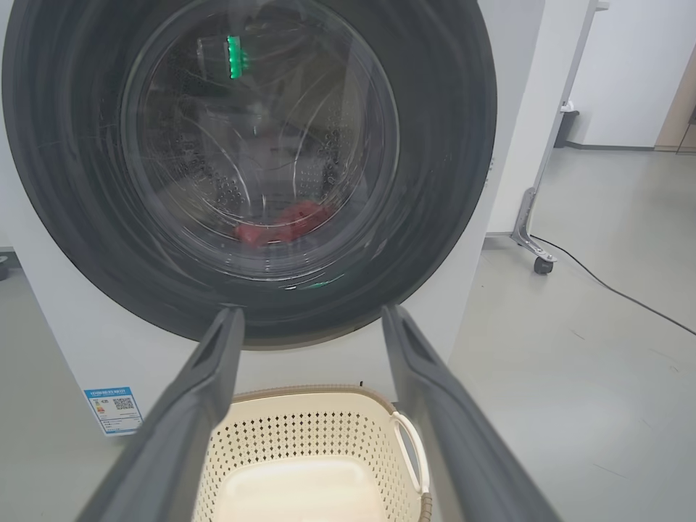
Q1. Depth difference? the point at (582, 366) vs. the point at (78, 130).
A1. It's 0.502 m deeper.

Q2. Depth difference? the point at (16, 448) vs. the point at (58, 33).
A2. It's 0.233 m deeper.

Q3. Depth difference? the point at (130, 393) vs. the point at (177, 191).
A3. It's 0.078 m deeper.

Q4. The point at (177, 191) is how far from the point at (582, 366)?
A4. Just about 0.847 m.

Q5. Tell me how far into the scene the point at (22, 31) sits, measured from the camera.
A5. Its depth is about 0.233 m.

